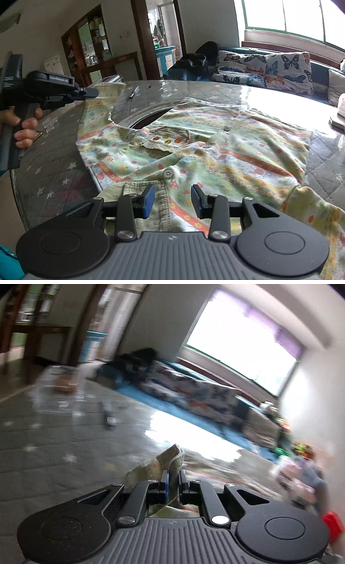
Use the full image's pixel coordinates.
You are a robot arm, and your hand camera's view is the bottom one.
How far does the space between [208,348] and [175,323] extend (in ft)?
3.156

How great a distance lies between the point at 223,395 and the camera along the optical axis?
186.7cm

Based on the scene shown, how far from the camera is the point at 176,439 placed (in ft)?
1.540

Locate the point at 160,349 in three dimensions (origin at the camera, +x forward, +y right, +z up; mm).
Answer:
(1842, -172, 1101)

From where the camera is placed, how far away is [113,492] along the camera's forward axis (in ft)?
0.272

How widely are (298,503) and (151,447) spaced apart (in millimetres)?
607

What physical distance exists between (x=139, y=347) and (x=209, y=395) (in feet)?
3.622

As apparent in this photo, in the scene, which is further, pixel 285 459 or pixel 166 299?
pixel 166 299

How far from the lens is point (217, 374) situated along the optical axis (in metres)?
2.475

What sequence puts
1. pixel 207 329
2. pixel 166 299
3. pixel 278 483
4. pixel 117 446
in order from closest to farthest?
1. pixel 117 446
2. pixel 278 483
3. pixel 166 299
4. pixel 207 329

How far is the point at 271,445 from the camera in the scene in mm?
1860

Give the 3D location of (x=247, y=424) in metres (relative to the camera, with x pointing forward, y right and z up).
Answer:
(2.013, 0.988, 0.152)

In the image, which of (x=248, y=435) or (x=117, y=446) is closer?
(x=117, y=446)

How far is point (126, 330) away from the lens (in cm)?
172.5

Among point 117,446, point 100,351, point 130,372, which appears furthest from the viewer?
point 100,351

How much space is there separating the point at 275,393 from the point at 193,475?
3172 mm

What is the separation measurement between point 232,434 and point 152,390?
1026 mm

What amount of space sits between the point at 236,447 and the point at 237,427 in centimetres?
155.3

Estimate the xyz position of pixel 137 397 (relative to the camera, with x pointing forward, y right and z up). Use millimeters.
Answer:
(1422, -337, 357)

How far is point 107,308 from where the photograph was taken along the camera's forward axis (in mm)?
2727

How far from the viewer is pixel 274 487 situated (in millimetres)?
483

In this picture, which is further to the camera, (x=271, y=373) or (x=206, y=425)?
(x=271, y=373)

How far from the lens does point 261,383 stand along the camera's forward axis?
2.615 meters
